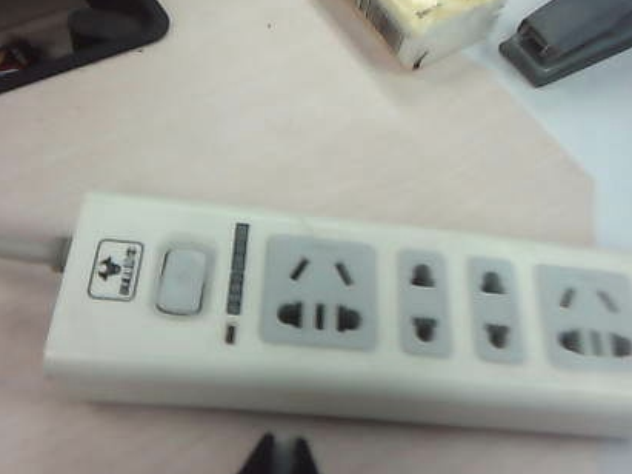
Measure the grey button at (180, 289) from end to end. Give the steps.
Real span ~ 1.9 cm
Opposite edges: (177, 314), (186, 250)
Span in pixels = sqrt((186 - 177)**2 + (314 - 250)**2) = 65 px
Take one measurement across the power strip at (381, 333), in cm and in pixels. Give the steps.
Real span ~ 5.9 cm
Opposite edges: (373, 417), (392, 226)
Span in pixels = sqrt((392 - 373)**2 + (417 - 226)**2) = 192 px
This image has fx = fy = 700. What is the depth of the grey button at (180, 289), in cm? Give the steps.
Depth = focal length * real span / span in pixels = 700 * 1.9 / 65 = 20.5 cm
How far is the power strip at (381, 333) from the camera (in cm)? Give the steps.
Depth = focal length * real span / span in pixels = 700 * 5.9 / 192 = 21.5 cm
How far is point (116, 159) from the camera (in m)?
0.257
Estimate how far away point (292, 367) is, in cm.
19.4
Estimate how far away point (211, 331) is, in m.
0.195
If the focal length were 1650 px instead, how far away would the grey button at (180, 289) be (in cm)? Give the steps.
Depth = focal length * real span / span in pixels = 1650 * 1.9 / 65 = 48.2 cm
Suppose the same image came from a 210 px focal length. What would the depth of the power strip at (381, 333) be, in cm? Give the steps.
Depth = focal length * real span / span in pixels = 210 * 5.9 / 192 = 6.5 cm
